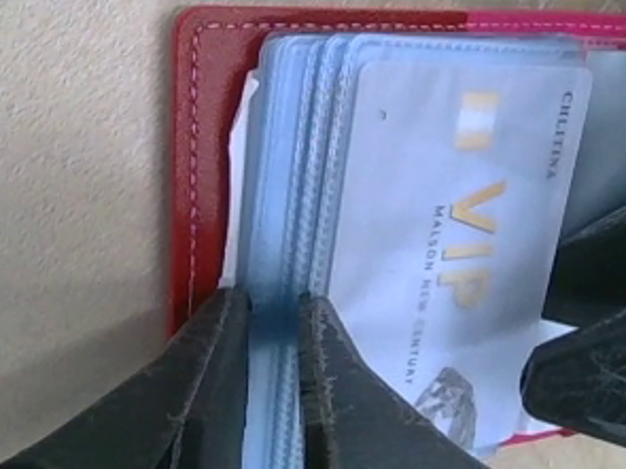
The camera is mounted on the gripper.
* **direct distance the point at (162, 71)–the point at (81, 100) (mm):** 14
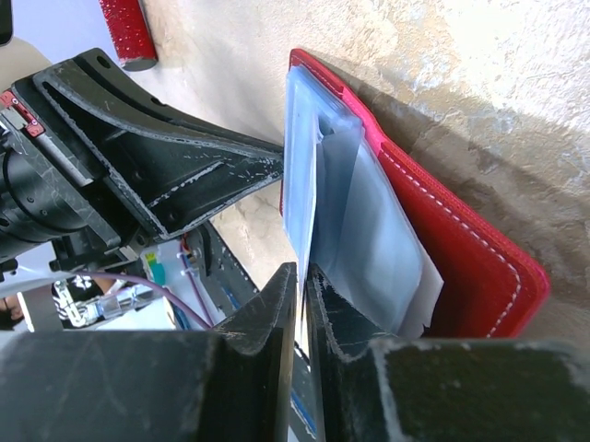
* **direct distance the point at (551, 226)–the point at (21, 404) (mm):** 119
